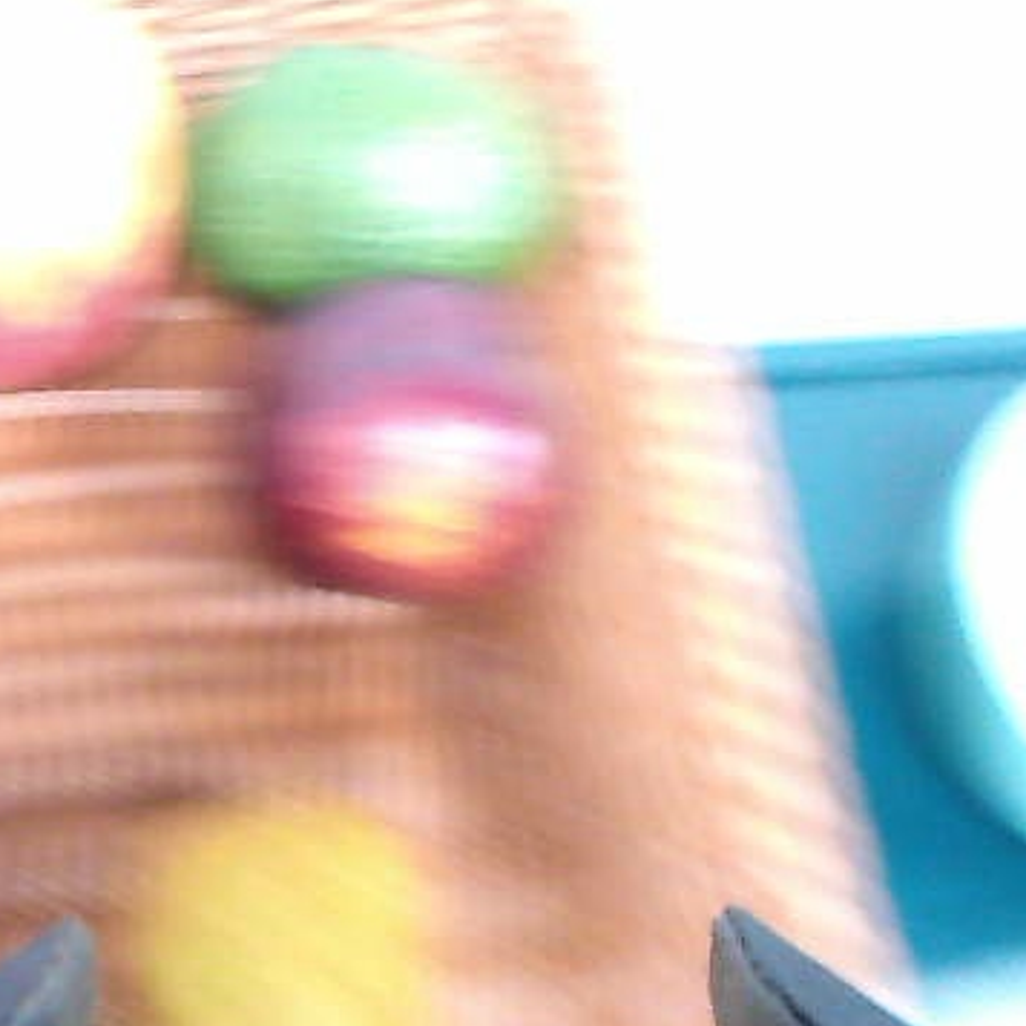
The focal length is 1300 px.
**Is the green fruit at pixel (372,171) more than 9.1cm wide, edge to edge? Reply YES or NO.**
NO.

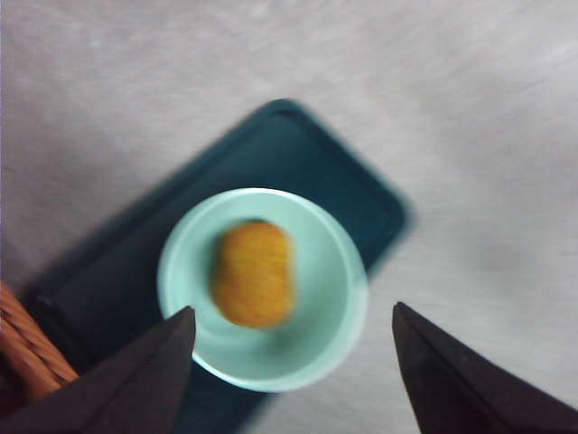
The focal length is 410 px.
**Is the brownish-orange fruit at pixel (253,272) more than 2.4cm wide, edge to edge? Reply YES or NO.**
YES.

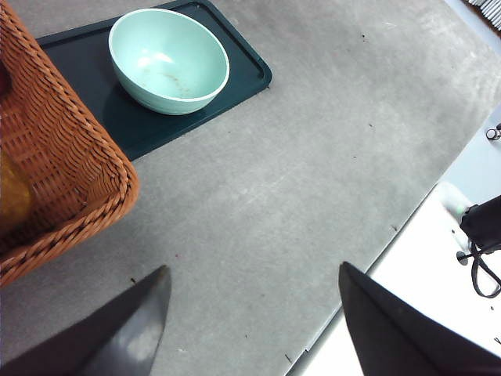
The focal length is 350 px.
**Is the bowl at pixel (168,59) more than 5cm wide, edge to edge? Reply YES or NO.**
YES.

